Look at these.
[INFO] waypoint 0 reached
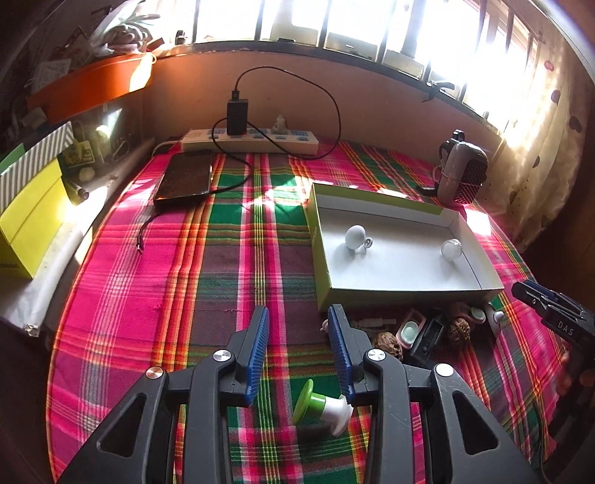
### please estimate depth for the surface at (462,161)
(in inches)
~11.8in

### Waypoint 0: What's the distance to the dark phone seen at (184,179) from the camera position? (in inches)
~10.8in

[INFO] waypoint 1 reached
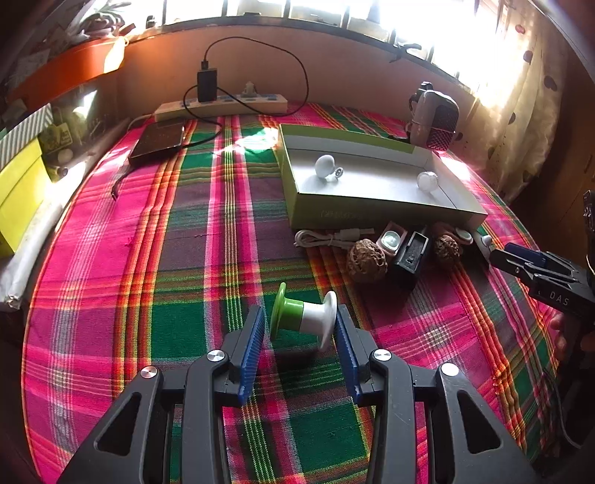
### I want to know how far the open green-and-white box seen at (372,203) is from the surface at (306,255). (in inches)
~2.6in

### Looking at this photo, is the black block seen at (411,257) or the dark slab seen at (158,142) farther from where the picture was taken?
the dark slab

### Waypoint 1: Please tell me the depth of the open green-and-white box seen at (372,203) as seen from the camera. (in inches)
~6.7in

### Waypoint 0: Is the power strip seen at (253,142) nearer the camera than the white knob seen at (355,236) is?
no

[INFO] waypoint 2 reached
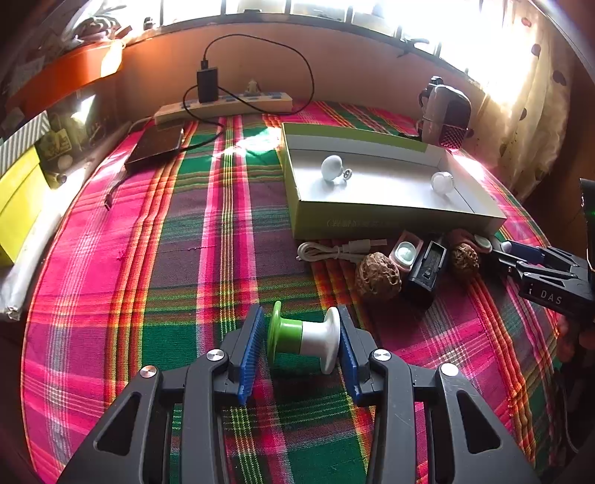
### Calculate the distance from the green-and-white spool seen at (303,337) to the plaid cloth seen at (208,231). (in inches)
~4.4in

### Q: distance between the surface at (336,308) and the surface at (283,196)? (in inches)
~4.8in

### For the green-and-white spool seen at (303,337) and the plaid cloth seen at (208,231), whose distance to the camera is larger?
the plaid cloth

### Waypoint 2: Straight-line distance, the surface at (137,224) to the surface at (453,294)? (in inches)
~10.5in

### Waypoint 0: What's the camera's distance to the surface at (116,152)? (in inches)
~12.0in

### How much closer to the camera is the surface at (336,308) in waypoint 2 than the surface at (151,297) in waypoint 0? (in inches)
2.4in

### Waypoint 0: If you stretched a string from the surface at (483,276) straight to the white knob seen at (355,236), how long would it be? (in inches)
~7.8in

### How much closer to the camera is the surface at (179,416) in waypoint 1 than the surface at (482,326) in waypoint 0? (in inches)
4.3in

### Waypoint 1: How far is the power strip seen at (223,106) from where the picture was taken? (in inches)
~13.4in

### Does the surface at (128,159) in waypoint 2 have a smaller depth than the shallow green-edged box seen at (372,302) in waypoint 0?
no

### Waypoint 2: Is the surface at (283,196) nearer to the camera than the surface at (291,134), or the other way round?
the surface at (283,196)

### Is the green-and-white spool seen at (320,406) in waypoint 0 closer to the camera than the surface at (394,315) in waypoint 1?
yes

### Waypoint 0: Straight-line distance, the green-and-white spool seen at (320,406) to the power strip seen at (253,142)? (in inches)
~15.5in

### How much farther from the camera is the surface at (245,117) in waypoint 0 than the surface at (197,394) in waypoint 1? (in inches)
11.7in

